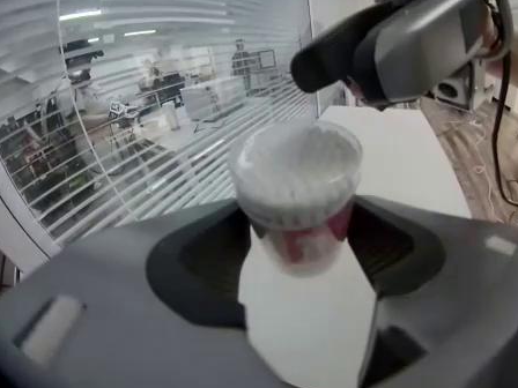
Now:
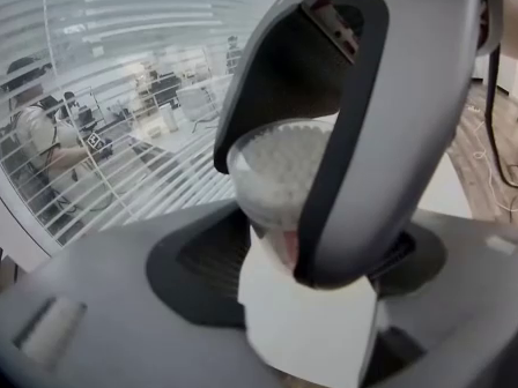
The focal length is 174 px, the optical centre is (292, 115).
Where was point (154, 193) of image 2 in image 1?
[154, 191]
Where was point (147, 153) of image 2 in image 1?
[148, 150]
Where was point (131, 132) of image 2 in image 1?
[132, 127]
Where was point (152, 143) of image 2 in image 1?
[153, 141]
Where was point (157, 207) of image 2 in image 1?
[157, 205]
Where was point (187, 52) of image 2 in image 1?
[192, 51]
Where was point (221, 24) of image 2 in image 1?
[233, 24]
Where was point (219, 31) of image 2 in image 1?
[230, 31]
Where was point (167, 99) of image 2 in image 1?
[169, 97]
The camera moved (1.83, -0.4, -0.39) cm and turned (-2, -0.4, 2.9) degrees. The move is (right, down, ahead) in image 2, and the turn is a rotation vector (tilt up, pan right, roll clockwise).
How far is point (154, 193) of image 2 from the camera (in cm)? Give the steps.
Match in image 1: (154, 191)
Lens distortion: too large to triangulate
Depth by eye: about 28.4 cm
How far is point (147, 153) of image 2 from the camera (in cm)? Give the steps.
Match in image 1: (148, 150)
Lens distortion: too large to triangulate
Depth by eye: about 27.9 cm
